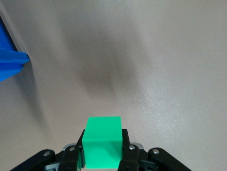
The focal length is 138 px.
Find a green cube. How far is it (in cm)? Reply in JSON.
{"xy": [103, 147], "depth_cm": 11.3}
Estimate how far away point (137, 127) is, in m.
0.254
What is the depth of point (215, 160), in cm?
24.4
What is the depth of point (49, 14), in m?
0.245
